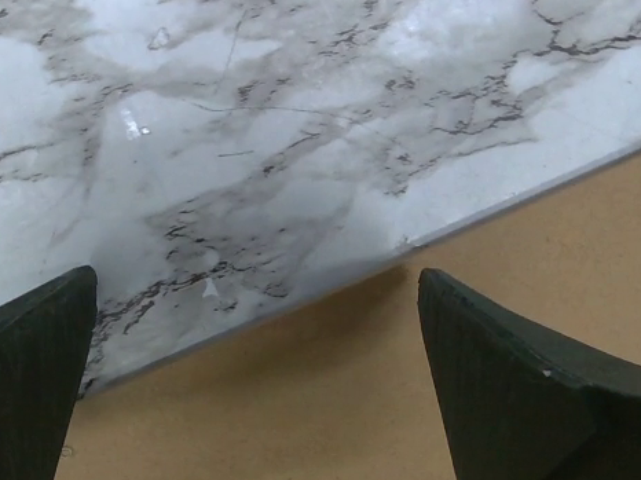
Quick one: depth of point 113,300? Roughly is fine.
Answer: 6in
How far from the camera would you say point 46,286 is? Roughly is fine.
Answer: 5in
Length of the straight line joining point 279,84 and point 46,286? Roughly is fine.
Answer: 3in
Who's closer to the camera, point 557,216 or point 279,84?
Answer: point 279,84
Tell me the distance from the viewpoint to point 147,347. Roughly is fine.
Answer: 6in
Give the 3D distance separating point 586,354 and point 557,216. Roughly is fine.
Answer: 4in
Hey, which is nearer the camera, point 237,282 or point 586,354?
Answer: point 586,354
